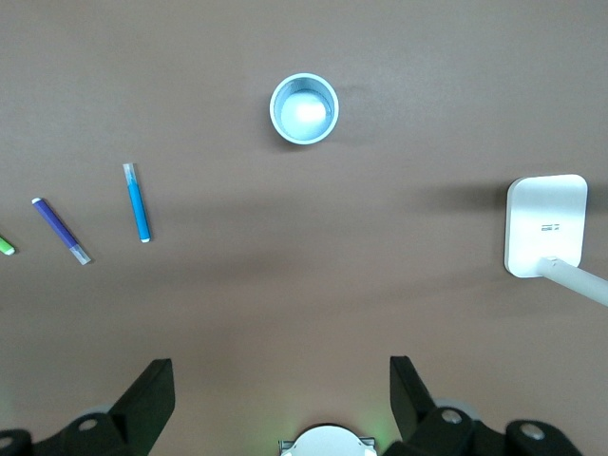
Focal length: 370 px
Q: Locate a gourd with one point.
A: I don't see a gourd.
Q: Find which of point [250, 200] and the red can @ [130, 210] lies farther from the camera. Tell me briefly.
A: This image doesn't seem to have a red can in it.
